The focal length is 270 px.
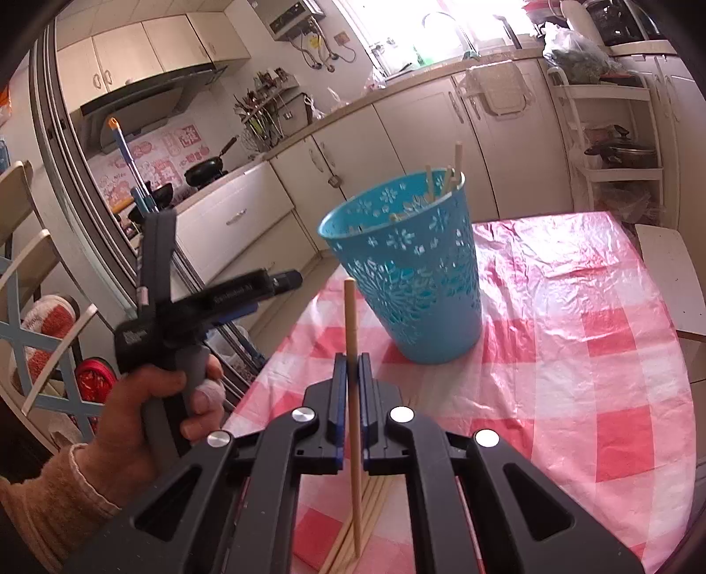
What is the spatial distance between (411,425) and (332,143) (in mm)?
1350

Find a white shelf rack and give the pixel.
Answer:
(622, 175)

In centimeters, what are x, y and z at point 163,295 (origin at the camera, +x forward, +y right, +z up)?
(15.1, -12.8, 0.0)

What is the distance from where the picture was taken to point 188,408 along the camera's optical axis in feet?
0.52

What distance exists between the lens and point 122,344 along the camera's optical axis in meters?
0.12

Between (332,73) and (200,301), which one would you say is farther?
(332,73)

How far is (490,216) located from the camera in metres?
1.08

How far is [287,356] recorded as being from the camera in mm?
373

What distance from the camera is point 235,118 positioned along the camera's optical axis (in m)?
1.64

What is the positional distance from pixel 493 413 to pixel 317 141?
4.462 ft

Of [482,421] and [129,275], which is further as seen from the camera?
[129,275]

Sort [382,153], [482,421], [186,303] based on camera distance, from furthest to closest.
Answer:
1. [382,153]
2. [482,421]
3. [186,303]

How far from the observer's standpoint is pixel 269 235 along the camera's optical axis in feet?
4.65

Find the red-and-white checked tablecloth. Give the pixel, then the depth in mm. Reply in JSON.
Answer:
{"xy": [574, 353], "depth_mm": 179}

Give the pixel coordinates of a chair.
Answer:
(35, 274)

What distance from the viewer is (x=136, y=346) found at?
12.7cm

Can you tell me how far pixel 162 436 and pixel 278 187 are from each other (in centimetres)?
151.5

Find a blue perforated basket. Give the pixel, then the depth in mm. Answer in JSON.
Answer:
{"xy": [411, 274], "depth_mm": 189}

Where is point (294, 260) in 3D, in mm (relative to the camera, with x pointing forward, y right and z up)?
(1577, -346, 209)

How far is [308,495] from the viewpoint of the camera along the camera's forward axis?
0.624 feet

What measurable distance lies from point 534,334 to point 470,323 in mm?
71
